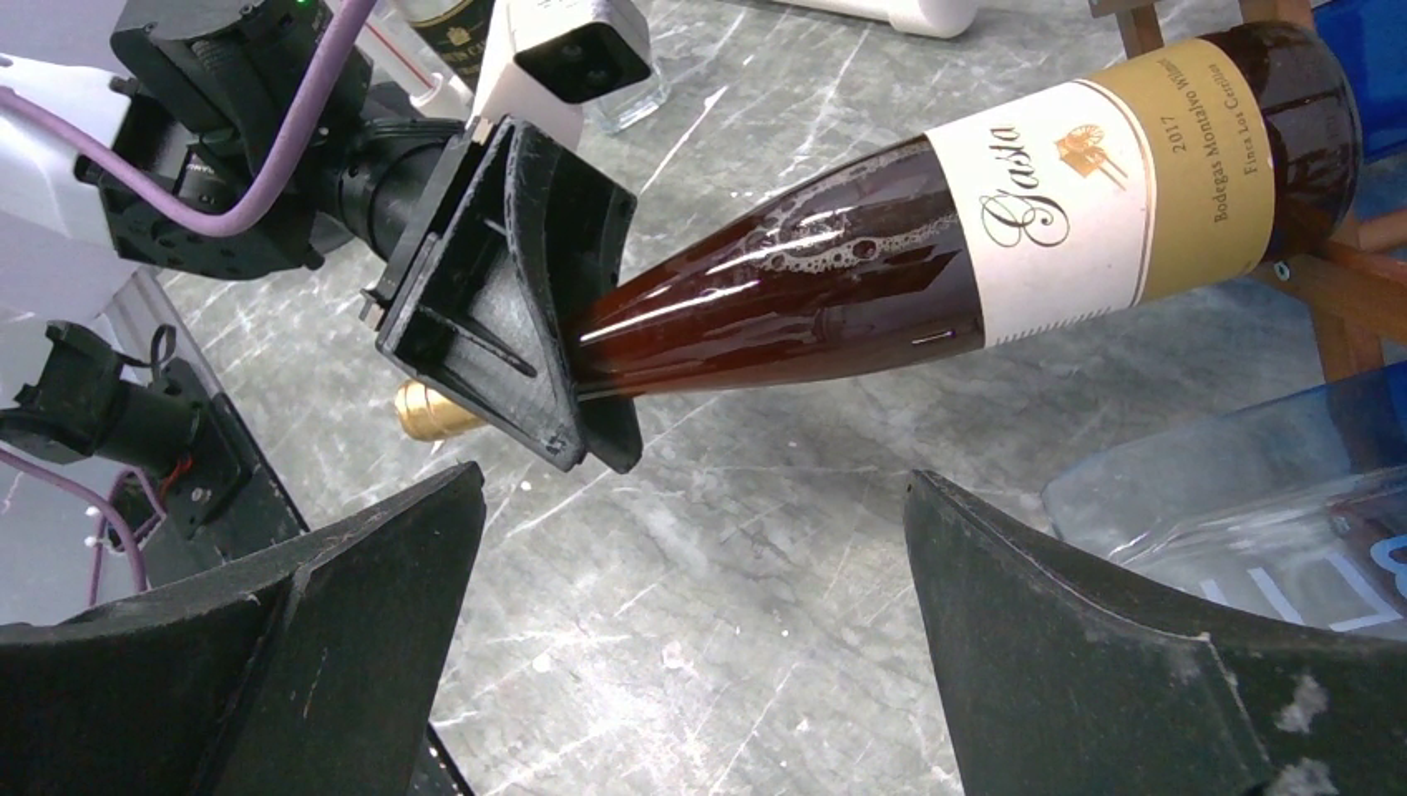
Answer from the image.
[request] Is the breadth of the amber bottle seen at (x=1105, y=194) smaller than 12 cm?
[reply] Yep.
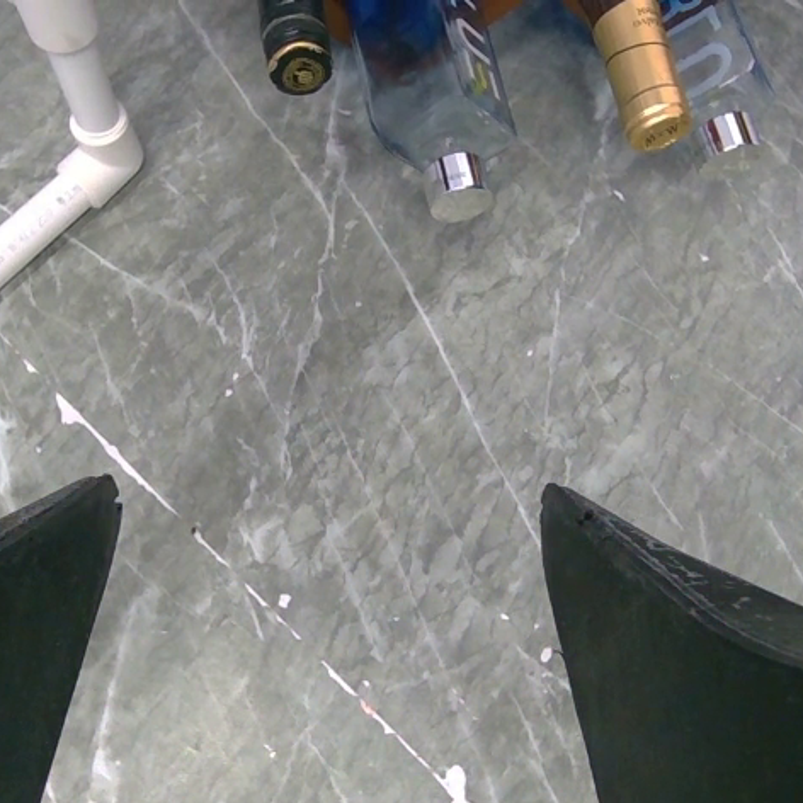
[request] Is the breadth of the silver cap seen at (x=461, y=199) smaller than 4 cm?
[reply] Yep.
